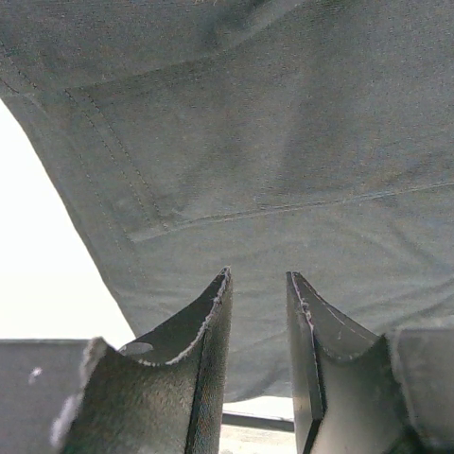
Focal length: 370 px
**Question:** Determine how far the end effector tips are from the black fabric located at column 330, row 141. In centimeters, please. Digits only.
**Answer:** 6.6

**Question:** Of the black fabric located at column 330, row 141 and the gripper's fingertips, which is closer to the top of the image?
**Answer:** the black fabric located at column 330, row 141

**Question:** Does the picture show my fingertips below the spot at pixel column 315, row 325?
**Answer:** no

